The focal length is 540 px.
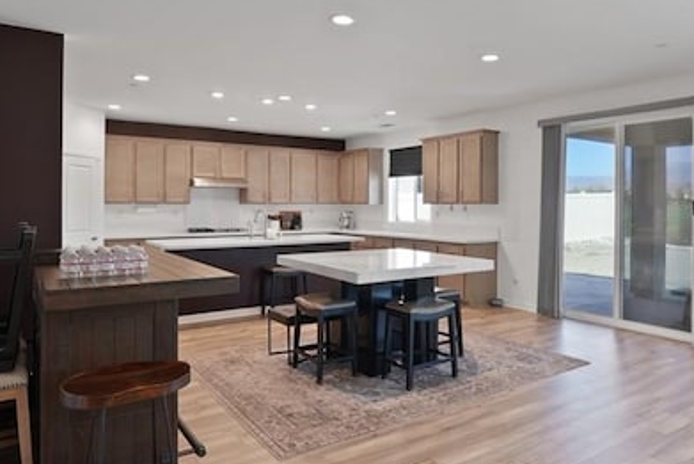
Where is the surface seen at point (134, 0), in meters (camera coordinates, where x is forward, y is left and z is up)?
(3.49, 1.33, 1.46)

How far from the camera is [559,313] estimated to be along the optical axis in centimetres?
608

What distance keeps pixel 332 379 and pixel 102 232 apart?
5157 mm

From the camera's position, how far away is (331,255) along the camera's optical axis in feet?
15.6

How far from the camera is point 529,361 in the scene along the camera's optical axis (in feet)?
14.5

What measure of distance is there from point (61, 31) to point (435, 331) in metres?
3.65

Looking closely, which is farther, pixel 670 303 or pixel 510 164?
pixel 510 164

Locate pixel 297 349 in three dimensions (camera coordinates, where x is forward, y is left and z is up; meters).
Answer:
(4.28, 0.37, -0.91)

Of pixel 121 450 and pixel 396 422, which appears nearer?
pixel 121 450

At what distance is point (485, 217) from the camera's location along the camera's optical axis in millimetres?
7168

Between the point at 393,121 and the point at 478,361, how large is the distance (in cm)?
451

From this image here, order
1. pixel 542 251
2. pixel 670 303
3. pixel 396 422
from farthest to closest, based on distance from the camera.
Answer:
pixel 542 251 → pixel 670 303 → pixel 396 422

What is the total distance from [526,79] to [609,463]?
372cm

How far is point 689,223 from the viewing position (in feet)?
16.2

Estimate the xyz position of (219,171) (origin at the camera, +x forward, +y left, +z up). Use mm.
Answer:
(8809, 2011, 974)

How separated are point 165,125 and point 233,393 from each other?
577 centimetres

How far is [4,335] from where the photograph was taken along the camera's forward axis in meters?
2.79

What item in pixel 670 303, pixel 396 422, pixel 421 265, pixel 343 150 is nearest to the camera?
pixel 396 422

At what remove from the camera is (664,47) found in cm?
402

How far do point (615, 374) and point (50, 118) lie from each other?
4564 millimetres

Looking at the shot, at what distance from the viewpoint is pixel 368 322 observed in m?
4.25

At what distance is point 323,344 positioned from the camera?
4.02m
